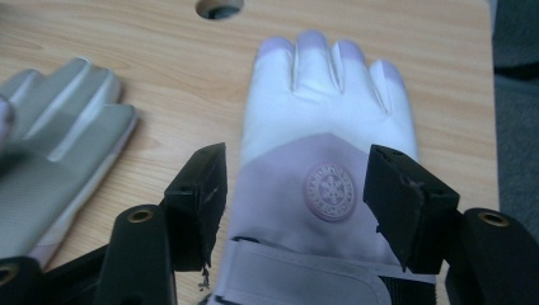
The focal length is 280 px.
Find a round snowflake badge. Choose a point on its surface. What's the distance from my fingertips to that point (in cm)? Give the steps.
Where the fingertips would meet: at (290, 168), depth ~ 11.2 cm
Round snowflake badge: at (328, 192), depth ~ 14.2 cm
Ahead = object depth - fingertip depth = 14.2 - 11.2 = 3.0 cm
Right of the fingertips ~ 2.2 cm
Down from the fingertips ~ 1.4 cm
Total distance = sqrt(ahead**2 + right**2 + down**2) = sqrt(3.0**2 + 2.2**2 + 1.4**2) = 4.0 cm
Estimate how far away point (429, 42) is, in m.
0.24
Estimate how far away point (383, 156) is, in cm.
9.0
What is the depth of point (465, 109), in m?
0.20
